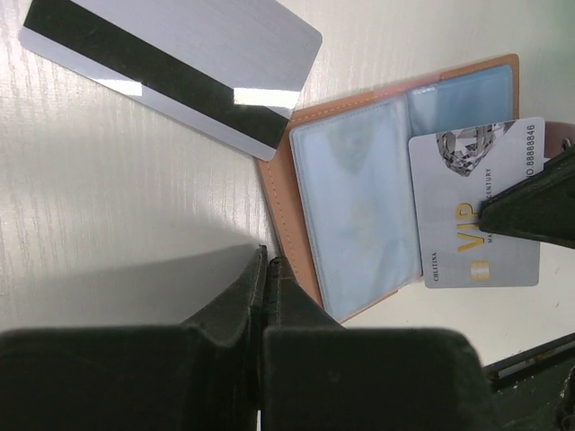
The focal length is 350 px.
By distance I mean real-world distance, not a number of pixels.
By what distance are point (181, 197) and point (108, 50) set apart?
0.052m

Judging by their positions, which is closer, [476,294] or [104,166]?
[104,166]

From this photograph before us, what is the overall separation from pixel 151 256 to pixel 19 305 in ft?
0.144

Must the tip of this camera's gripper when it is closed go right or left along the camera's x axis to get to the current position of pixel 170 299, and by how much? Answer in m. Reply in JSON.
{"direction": "left", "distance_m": 0.041}

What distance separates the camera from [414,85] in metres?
0.159

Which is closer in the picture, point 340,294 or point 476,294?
point 340,294

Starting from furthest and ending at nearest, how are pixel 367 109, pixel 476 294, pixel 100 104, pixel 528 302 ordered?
pixel 528 302 → pixel 476 294 → pixel 367 109 → pixel 100 104

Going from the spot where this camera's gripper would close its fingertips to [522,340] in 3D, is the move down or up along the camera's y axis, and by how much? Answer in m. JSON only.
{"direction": "down", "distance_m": 0.078}

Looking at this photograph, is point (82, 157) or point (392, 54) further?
point (392, 54)

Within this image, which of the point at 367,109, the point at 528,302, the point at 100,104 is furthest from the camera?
the point at 528,302

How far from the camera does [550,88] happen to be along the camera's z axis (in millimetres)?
212

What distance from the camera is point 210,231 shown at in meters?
0.139

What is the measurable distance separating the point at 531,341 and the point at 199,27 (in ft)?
1.075

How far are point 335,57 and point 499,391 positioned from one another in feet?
0.970

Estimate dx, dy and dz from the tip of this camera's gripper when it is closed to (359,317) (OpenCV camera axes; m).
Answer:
(0.043, 0.033, 0.037)

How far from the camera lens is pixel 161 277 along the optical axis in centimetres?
13.4

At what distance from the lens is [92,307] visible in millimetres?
126

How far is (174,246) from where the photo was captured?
134mm

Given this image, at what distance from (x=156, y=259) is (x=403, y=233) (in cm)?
11.4

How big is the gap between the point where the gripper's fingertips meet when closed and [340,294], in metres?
0.038

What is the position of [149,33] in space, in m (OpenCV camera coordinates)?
(-0.045, -0.060, 0.112)

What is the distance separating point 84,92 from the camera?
10.9cm

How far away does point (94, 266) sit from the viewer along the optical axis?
123 mm

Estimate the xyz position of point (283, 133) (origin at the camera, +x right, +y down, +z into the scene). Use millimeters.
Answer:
(-2, -33, 134)

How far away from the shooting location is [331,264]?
0.158 metres

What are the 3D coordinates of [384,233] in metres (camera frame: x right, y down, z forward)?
(0.045, 0.006, 0.167)

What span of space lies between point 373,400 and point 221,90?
0.390 feet
